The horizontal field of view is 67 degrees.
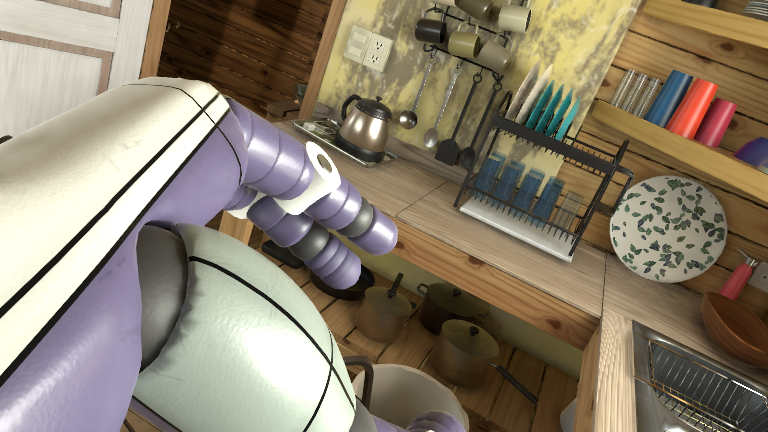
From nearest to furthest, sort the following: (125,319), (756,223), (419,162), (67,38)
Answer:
1. (125,319)
2. (756,223)
3. (419,162)
4. (67,38)

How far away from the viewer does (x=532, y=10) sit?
6.139 feet

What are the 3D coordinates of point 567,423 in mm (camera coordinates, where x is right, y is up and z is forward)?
(565, -639, 1772)

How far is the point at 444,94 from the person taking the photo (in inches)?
80.42

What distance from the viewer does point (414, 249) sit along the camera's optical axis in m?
1.624

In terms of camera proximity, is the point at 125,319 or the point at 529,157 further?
the point at 529,157

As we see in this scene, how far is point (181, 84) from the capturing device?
0.116 m

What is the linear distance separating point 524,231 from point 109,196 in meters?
1.787

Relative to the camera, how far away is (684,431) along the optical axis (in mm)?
1097

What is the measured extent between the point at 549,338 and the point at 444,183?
0.688 meters

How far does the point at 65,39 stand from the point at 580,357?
7.608ft

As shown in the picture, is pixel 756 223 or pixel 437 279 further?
pixel 437 279

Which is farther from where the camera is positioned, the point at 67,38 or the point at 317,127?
the point at 67,38

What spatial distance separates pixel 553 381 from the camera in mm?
2029

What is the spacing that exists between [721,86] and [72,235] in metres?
2.014

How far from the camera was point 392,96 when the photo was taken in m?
2.116

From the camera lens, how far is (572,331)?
59.43 inches

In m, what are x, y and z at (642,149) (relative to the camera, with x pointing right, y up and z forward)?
(0.835, 0.215, 1.859)

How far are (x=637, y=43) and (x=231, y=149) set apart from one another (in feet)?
6.372

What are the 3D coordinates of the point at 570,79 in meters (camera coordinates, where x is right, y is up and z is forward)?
(0.608, 0.445, 1.877)

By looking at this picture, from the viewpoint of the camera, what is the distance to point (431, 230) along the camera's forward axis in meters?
1.599

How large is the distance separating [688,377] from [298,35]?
2770mm

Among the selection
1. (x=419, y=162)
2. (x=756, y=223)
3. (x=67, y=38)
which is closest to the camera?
(x=756, y=223)
